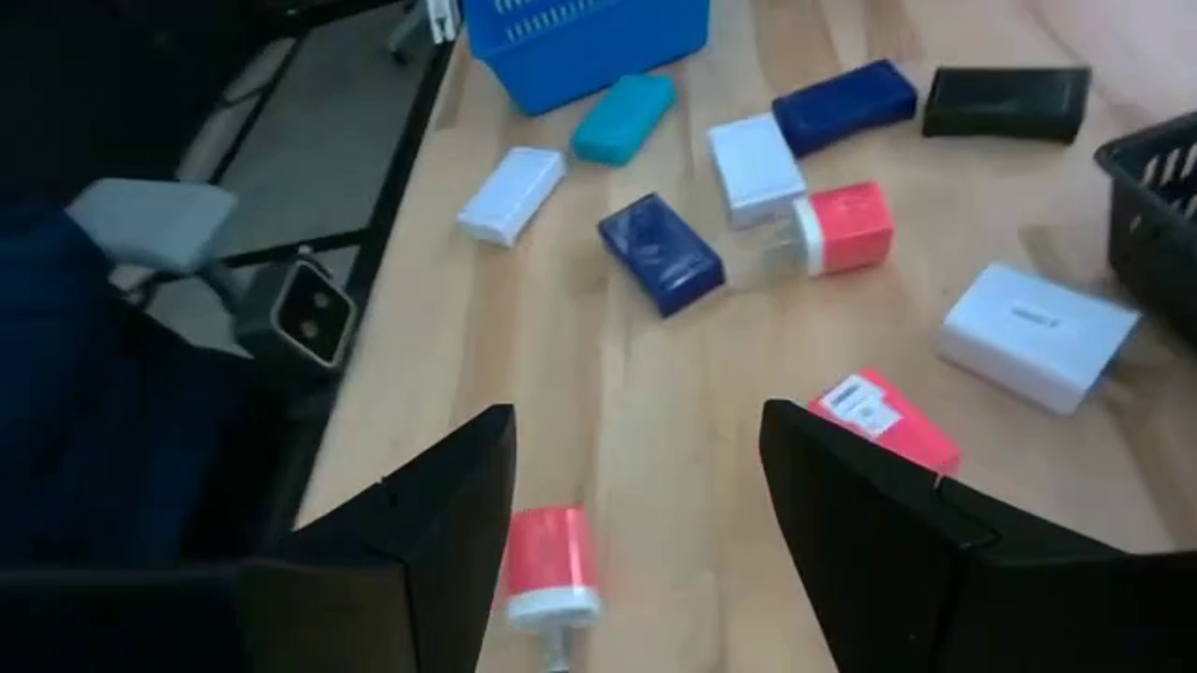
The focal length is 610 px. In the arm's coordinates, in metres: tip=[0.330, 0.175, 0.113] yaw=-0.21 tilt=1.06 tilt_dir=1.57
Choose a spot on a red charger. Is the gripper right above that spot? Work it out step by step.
Red charger: at (846, 223)
Going straight down, the gripper lands at: (758, 605)
Offset right in the image ≈ 0.060 m
Offset up in the image ≈ 0.134 m
Image right, in the arm's axes = (cos(yaw), sin(yaw)) = (cos(-0.21), sin(-0.21)) = (0.978, -0.208)
Image up, in the arm's axes = (-sin(yaw), cos(yaw)) = (0.208, 0.978)
Move = offset right · image right + offset up · image up = 0.060 · (0.978, -0.208) + 0.134 · (0.208, 0.978) = (0.087, 0.119) m
New position = tip + move = (0.330, 0.175) + (0.087, 0.119) = (0.417, 0.294) m
Distance to move = √(0.087² + 0.119²) = 0.147 m
Lined up (within 0.02 m)? 0.147 ≥ 0.02, so no
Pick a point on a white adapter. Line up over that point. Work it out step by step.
White adapter: at (750, 150)
Going straight down, the gripper lands at: (758, 605)
Offset right in the image ≈ 0.032 m
Offset up in the image ≈ 0.205 m
Image right, in the arm's axes = (cos(yaw), sin(yaw)) = (cos(-0.21), sin(-0.21)) = (0.978, -0.208)
Image up, in the arm's axes = (-sin(yaw), cos(yaw)) = (0.208, 0.978)
Move = offset right · image right + offset up · image up = 0.032 · (0.978, -0.208) + 0.205 · (0.208, 0.978) = (0.074, 0.194) m
New position = tip + move = (0.330, 0.175) + (0.074, 0.194) = (0.404, 0.369) m
Distance to move = √(0.074² + 0.194²) = 0.208 m
Already lined up (within 0.02 m)? 0.208 ≥ 0.02, so no
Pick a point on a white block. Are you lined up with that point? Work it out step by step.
White block: at (1037, 335)
Going straight down, the gripper lands at: (758, 605)
Offset right in the image ≈ 0.106 m
Offset up in the image ≈ 0.071 m
Image right, in the arm's axes = (cos(yaw), sin(yaw)) = (cos(-0.21), sin(-0.21)) = (0.978, -0.208)
Image up, in the arm's axes = (-sin(yaw), cos(yaw)) = (0.208, 0.978)
Move = offset right · image right + offset up · image up = 0.106 · (0.978, -0.208) + 0.071 · (0.208, 0.978) = (0.118, 0.047) m
New position = tip + move = (0.330, 0.175) + (0.118, 0.047) = (0.448, 0.222) m
Distance to move = √(0.118² + 0.047²) = 0.127 m
Lined up (within 0.02 m)? 0.127 ≥ 0.02, so no
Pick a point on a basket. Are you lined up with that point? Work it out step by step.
Basket: at (558, 47)
Going straight down, the gripper lands at: (758, 605)
Offset right in the image ≈ -0.060 m
Offset up in the image ≈ 0.303 m
Image right, in the arm's axes = (cos(yaw), sin(yaw)) = (cos(-0.21), sin(-0.21)) = (0.978, -0.208)
Image up, in the arm's axes = (-sin(yaw), cos(yaw)) = (0.208, 0.978)
Move = offset right · image right + offset up · image up = -0.060 · (0.978, -0.208) + 0.303 · (0.208, 0.978) = (0.004, 0.309) m
New position = tip + move = (0.330, 0.175) + (0.004, 0.309) = (0.334, 0.484) m
Distance to move = √(0.004² + 0.309²) = 0.309 m
Lined up (within 0.02 m)? 0.309 ≥ 0.02, so no
